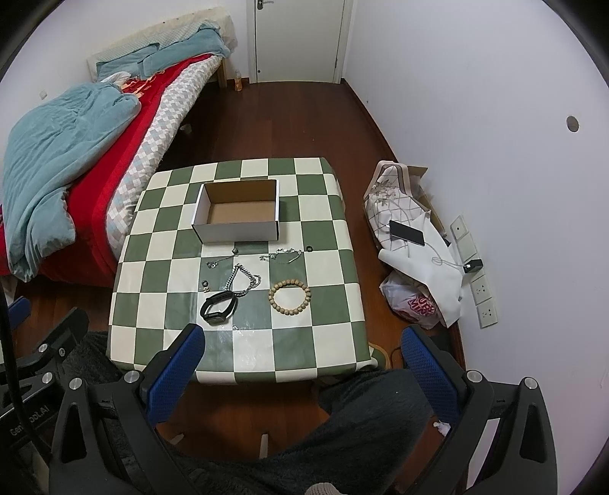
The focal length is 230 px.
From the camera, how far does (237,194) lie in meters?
0.537

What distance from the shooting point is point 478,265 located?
667 mm

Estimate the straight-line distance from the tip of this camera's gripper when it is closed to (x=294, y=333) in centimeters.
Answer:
31.9

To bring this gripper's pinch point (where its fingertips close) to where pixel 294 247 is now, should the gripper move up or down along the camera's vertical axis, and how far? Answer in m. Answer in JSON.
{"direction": "up", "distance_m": 0.061}

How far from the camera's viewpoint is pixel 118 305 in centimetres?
41.7

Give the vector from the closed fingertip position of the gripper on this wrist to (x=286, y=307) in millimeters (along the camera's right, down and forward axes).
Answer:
(-34, 59, 323)

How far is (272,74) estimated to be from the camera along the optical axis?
1.840 m

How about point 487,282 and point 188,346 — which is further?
point 487,282

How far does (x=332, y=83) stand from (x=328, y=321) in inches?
99.23

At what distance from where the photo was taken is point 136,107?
0.701 metres

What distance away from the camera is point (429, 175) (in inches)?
38.17

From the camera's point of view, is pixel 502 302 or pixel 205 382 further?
pixel 502 302

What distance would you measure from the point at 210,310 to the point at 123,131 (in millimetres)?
874

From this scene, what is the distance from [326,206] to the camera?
57.5 cm

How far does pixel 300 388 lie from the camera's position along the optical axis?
0.765 meters

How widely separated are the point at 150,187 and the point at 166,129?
1.270 ft

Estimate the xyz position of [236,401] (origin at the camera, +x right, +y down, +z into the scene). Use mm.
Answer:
(-245, 525, 723)

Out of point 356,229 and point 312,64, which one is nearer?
point 356,229

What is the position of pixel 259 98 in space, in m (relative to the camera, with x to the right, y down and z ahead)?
(-0.381, -1.408, 1.700)

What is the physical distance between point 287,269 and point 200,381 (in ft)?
0.964

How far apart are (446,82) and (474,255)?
756mm

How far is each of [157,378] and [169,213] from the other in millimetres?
587

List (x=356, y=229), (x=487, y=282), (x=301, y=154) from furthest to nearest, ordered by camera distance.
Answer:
(x=301, y=154) → (x=356, y=229) → (x=487, y=282)

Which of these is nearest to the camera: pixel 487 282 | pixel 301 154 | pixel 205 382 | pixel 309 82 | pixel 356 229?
pixel 205 382

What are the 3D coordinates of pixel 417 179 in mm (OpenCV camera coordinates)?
(515, -358, 928)

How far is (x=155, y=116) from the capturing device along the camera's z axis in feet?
2.452

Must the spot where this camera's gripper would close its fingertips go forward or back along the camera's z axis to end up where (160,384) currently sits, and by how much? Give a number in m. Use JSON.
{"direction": "back", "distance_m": 0.067}
